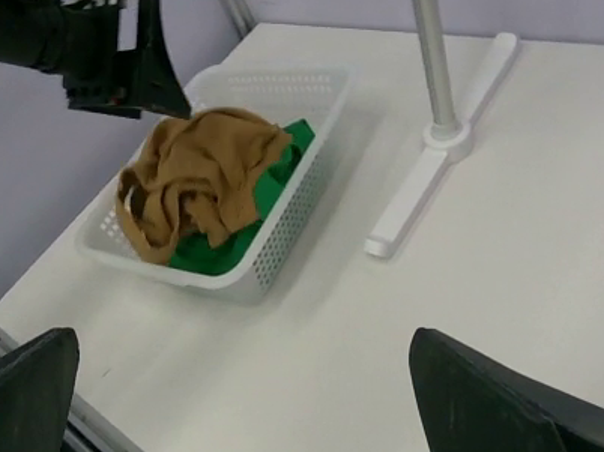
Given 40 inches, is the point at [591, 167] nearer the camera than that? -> Yes.
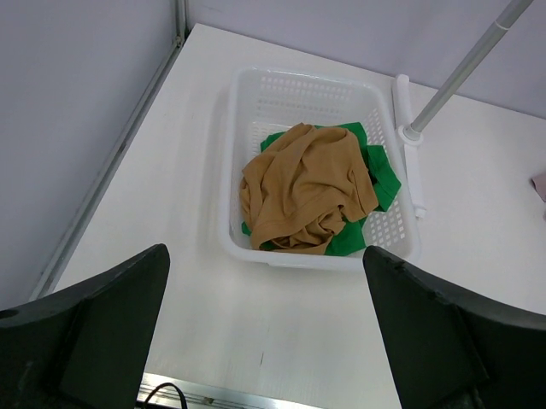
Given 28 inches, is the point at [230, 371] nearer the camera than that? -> Yes.
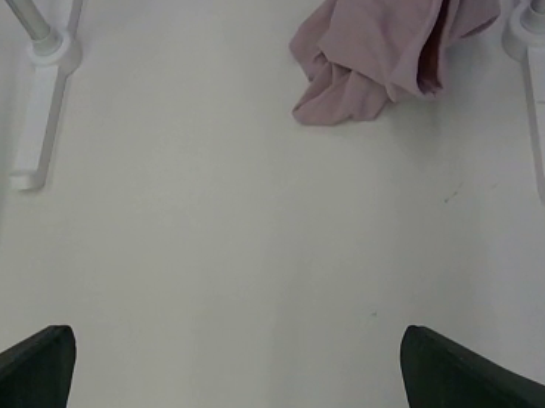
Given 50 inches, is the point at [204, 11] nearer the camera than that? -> Yes.
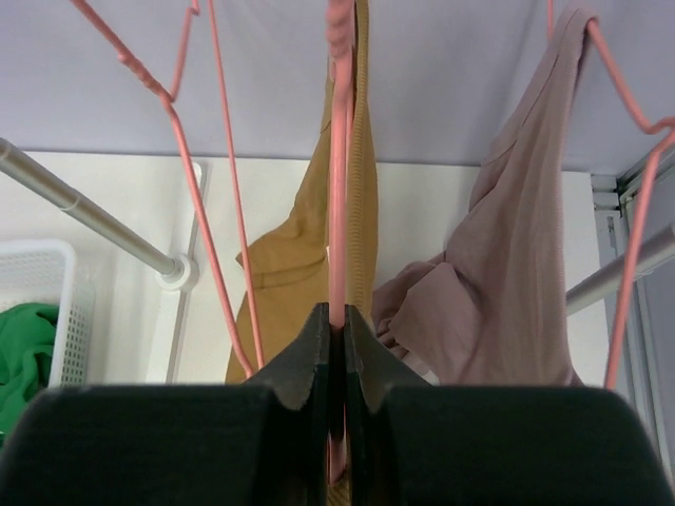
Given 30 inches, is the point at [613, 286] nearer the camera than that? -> Yes.
